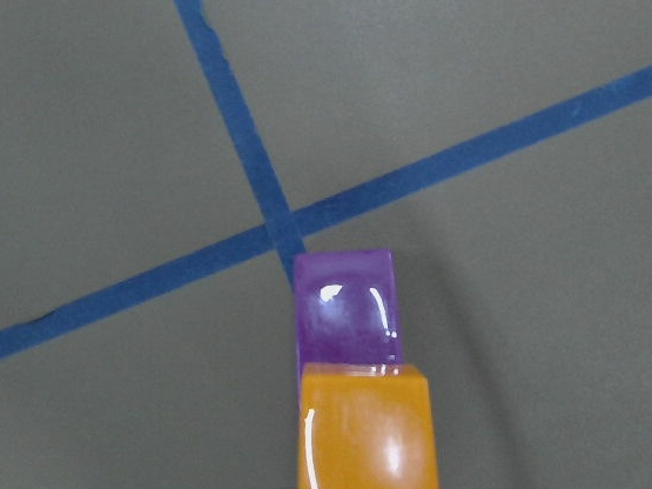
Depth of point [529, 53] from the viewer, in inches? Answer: 7.4 in.
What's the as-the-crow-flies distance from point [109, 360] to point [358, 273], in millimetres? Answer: 99 mm.
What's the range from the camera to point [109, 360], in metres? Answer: 0.195 m.
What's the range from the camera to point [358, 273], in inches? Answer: 6.4 in.
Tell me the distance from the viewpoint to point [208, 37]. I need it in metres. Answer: 0.196 m.
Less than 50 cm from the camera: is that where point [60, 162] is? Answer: Yes.
